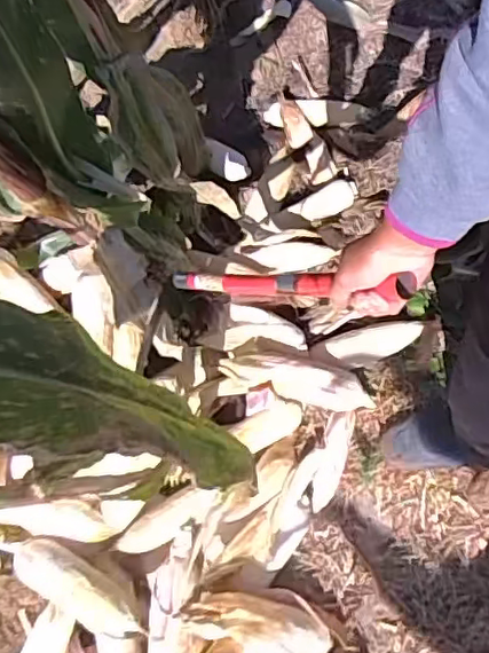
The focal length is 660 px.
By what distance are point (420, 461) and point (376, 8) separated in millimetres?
981

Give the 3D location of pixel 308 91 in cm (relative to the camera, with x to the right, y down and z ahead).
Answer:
(14.4, -53.5, 141.2)

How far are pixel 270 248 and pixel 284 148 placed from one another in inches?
9.30

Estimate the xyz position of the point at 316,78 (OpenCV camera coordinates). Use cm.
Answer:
(16.3, -56.7, 141.6)

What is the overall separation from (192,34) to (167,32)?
0.059 meters

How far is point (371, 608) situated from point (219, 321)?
55.0 cm

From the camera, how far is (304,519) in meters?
1.213

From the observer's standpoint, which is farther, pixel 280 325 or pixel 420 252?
pixel 280 325

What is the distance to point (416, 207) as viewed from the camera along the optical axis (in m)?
0.476

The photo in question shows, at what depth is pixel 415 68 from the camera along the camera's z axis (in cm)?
136.7

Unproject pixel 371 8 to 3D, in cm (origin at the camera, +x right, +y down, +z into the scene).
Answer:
(29.0, -73.3, 138.7)

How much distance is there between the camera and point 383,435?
1.200 meters

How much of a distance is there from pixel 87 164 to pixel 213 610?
0.718 metres

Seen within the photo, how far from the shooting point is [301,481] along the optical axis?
121.7cm

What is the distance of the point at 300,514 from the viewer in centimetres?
121.4

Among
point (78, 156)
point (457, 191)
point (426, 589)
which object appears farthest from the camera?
point (426, 589)

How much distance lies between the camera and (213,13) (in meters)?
1.486

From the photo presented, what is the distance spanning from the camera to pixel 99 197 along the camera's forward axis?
0.803m

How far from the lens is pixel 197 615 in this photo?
1129mm

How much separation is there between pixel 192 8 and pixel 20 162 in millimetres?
995

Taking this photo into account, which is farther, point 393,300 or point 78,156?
point 78,156

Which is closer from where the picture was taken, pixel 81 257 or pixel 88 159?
pixel 88 159

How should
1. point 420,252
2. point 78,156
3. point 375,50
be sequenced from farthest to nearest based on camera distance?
point 375,50, point 78,156, point 420,252
